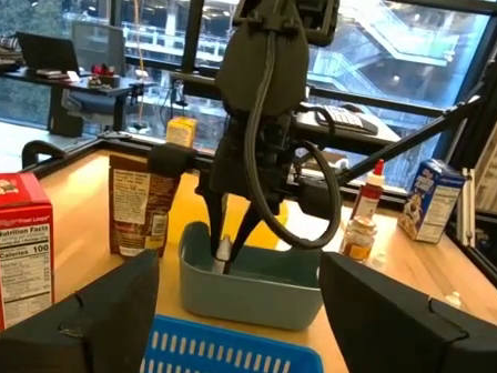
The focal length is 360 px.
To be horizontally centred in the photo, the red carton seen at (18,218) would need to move right.
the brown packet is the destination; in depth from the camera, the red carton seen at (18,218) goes farther
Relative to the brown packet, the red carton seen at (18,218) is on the left in the image.
